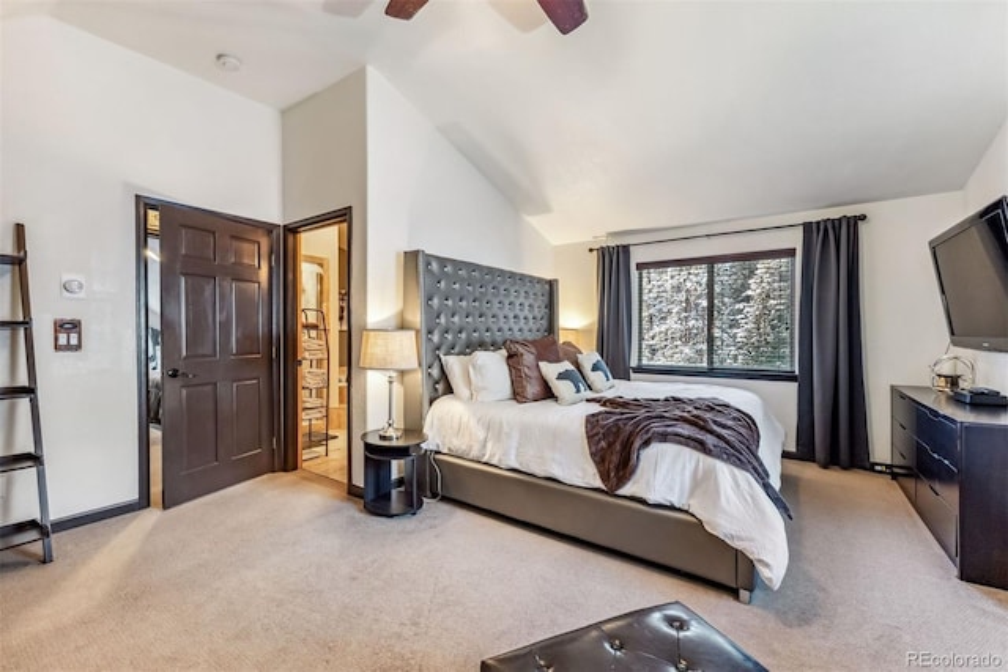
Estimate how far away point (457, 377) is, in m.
3.619
